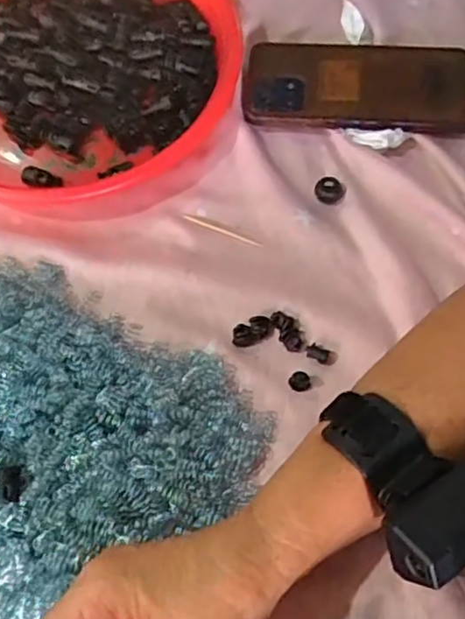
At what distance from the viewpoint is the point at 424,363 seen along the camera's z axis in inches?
11.87

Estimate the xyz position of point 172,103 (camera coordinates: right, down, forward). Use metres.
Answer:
(-0.043, -0.147, 0.443)

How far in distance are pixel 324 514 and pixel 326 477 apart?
0.02 metres

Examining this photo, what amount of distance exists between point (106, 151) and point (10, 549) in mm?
280

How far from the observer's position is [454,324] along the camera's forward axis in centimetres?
31.2

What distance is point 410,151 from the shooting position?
436mm

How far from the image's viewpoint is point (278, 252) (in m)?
0.40

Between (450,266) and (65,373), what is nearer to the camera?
(65,373)

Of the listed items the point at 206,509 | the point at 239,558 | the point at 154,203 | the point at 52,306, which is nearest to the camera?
the point at 239,558

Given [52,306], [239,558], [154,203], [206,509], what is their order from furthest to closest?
[154,203], [52,306], [206,509], [239,558]

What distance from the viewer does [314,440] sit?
0.970ft

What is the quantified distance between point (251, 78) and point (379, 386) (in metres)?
0.26

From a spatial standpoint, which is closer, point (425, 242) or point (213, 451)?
point (213, 451)

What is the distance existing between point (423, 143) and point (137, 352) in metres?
0.25

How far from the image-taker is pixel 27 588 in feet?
1.00

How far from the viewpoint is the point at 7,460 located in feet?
1.08

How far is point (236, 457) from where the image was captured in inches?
13.37

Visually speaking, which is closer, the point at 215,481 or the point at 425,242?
the point at 215,481

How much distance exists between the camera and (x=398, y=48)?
0.47m

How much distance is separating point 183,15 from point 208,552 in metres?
0.41

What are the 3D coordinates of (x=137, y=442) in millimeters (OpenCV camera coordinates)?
(-54, 76, 332)

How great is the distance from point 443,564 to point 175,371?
0.18m

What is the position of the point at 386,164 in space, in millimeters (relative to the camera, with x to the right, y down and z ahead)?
(108, -101, 428)
